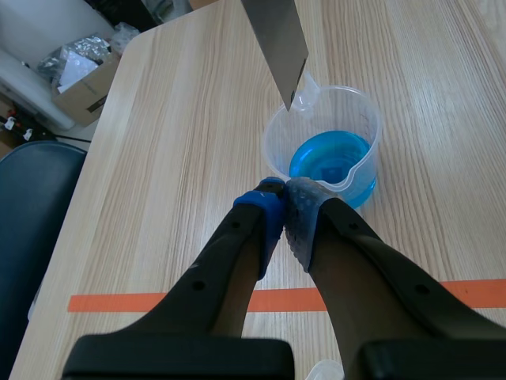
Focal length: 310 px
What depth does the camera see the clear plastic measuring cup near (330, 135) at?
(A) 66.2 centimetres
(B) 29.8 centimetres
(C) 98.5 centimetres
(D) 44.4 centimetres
B
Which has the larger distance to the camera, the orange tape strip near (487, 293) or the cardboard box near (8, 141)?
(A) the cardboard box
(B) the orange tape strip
A
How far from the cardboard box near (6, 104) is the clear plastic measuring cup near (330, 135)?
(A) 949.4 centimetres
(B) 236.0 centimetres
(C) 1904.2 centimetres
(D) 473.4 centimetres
B
